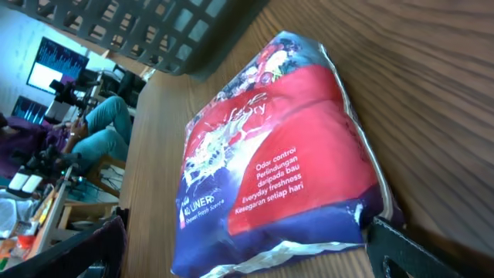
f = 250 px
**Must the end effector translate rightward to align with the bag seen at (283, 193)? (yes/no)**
Yes

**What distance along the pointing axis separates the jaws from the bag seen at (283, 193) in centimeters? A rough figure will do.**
1 cm.

